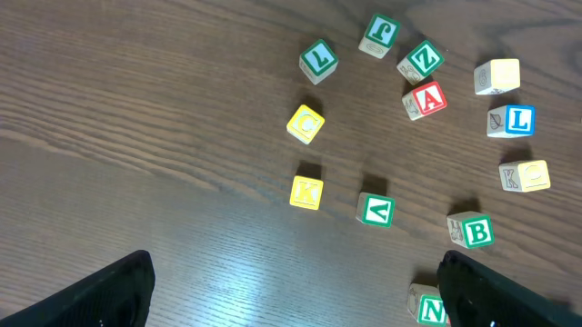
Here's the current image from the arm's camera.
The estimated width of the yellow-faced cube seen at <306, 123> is 3 cm.
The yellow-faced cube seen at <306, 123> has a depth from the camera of 30 cm.
